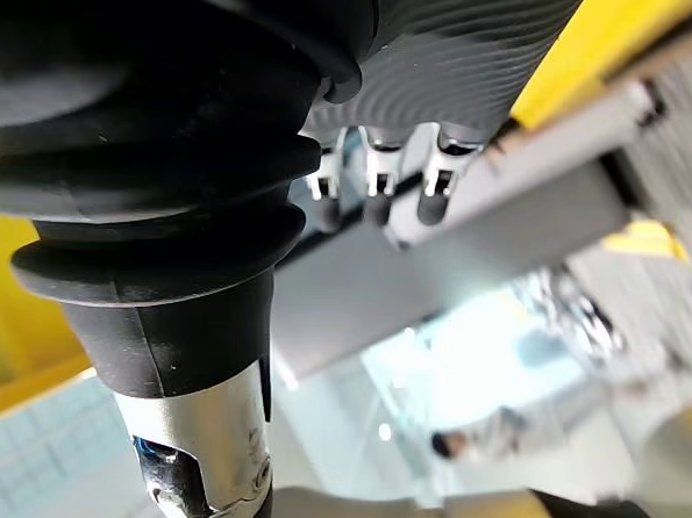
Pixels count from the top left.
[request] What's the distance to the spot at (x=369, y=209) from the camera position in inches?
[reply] 8.3 inches
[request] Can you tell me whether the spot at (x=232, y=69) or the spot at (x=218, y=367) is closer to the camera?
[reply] The spot at (x=232, y=69)
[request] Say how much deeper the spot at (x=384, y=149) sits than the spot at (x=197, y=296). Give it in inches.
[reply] 4.0 inches
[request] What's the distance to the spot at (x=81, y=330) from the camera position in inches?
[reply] 2.5 inches
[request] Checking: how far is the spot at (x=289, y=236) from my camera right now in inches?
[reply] 2.9 inches
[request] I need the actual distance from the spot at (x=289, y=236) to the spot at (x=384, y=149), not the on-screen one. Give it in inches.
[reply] 4.2 inches
